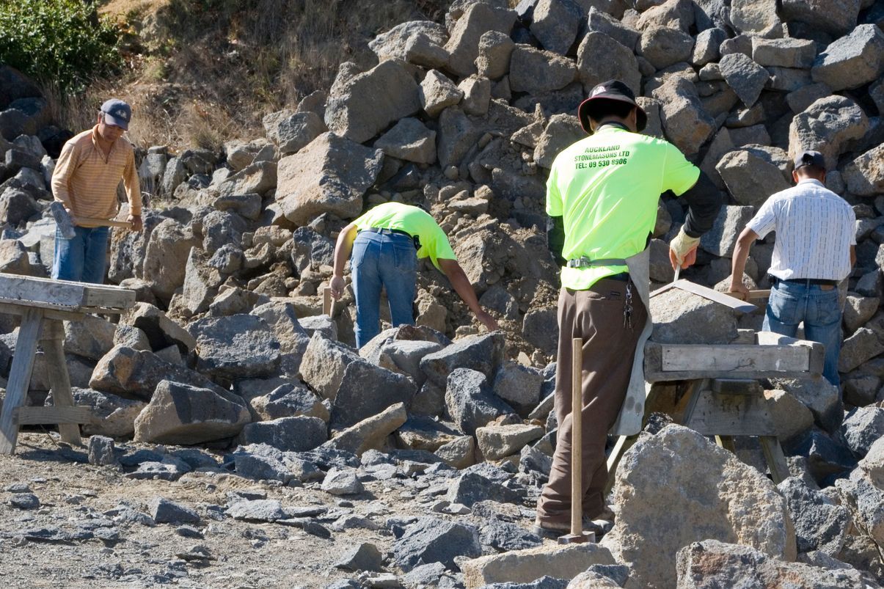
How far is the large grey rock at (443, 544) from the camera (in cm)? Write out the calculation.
Edges: (393, 550), (480, 545)
Real size ≈ 31.0 cm
Size in the image = √((480 − 393)² + (550 − 545)²) = 87 px
Focal length ≈ 2290 px
Depth = focal length × real size / size in the image = 2290 × 31.0 / 87 = 816.0 cm
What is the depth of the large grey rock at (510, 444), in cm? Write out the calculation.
Edges: (475, 437), (545, 433)
Real size ≈ 35.6 cm
Size in the image = √((545 − 475)² + (437 − 433)²) = 70 px
Depth = focal length × real size / size in the image = 2290 × 35.6 / 70 = 1164.6 cm
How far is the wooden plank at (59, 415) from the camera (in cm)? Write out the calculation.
Edges: (18, 415), (91, 415)
Real size ≈ 36.6 cm
Size in the image = 91 − 18 = 73 px
Depth = focal length × real size / size in the image = 2290 × 36.6 / 73 = 1148.1 cm
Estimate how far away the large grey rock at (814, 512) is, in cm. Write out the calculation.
Edges: (800, 478), (800, 552)
Real size ≈ 27.1 cm
Size in the image = 552 − 478 = 74 px
Depth = focal length × real size / size in the image = 2290 × 27.1 / 74 = 838.6 cm
